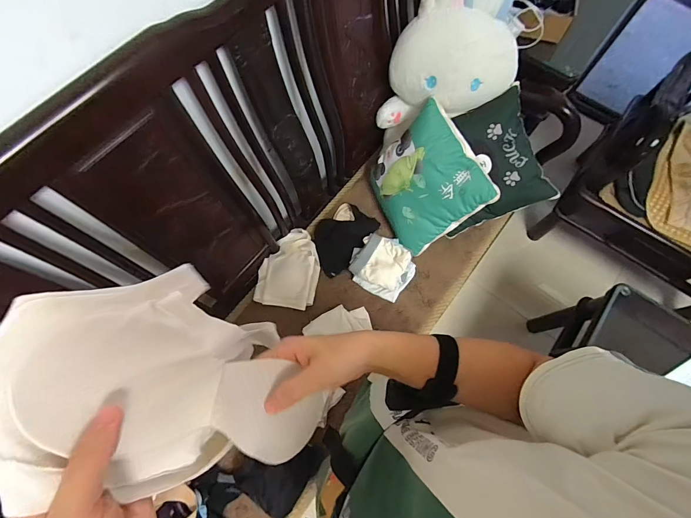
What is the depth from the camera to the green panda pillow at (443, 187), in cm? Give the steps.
Edges: (425, 101), (495, 202)
Real size across the view ≈ 36.0 cm
Apparent size = sqrt((495 - 425)^2 + (202 - 101)^2) = 123 px
Focal length ≈ 340 px
Depth = focal length * real size / apparent size = 340 * 36.0 / 123 = 99.5 cm
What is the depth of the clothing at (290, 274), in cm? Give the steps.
Edges: (299, 228), (283, 307)
Real size across the view ≈ 24.5 cm
Apparent size = sqrt((299 - 283)^2 + (307 - 228)^2) = 81 px
Depth = focal length * real size / apparent size = 340 * 24.5 / 81 = 102.8 cm
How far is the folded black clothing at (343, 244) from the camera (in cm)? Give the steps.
Edges: (372, 217), (326, 275)
Real size across the view ≈ 23.5 cm
Apparent size = sqrt((372 - 326)^2 + (275 - 217)^2) = 74 px
Depth = focal length * real size / apparent size = 340 * 23.5 / 74 = 108.0 cm
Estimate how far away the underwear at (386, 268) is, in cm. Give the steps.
Edges: (358, 251), (407, 285)
Real size across the view ≈ 18.3 cm
Apparent size = sqrt((407 - 358)^2 + (285 - 251)^2) = 60 px
Depth = focal length * real size / apparent size = 340 * 18.3 / 60 = 103.7 cm
